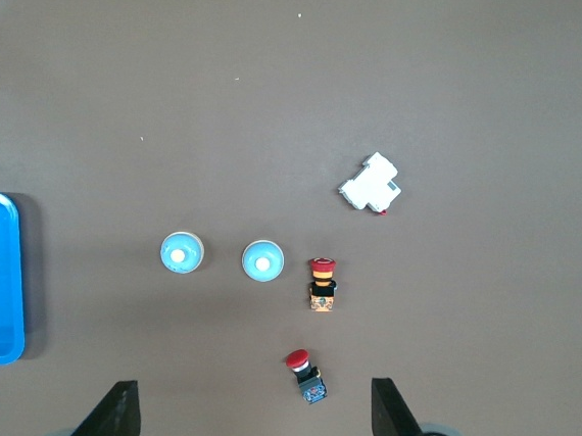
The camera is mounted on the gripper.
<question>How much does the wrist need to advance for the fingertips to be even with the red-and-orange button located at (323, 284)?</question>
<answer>0.429 m</answer>
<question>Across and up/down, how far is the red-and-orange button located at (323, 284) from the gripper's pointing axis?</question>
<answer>Right: 0.078 m and down: 0.053 m</answer>
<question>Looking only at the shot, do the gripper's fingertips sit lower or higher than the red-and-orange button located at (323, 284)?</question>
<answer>Lower</answer>
